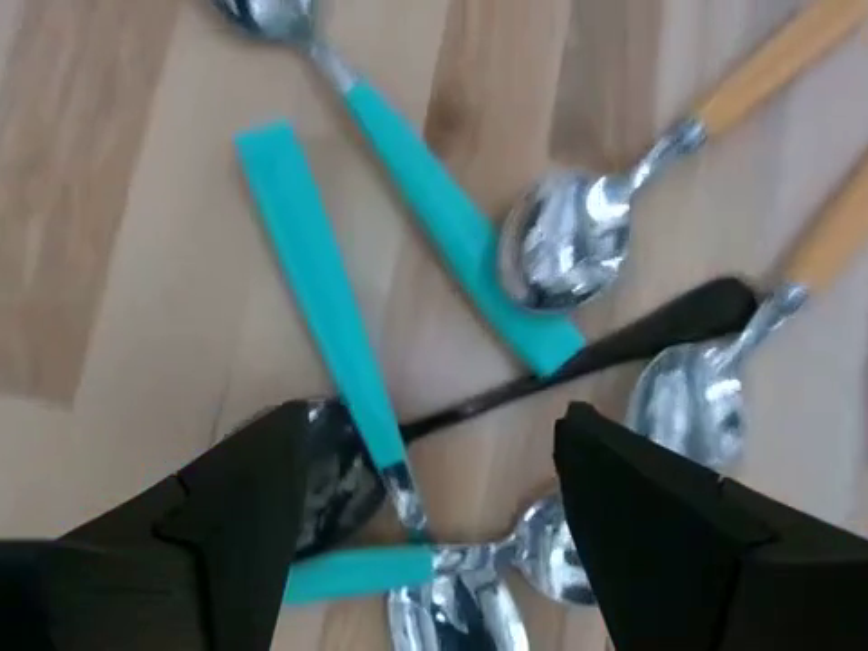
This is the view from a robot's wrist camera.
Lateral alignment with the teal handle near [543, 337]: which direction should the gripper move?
right
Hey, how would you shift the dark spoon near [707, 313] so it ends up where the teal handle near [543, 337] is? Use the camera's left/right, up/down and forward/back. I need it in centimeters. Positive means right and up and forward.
(-6.0, -0.8, -1.2)
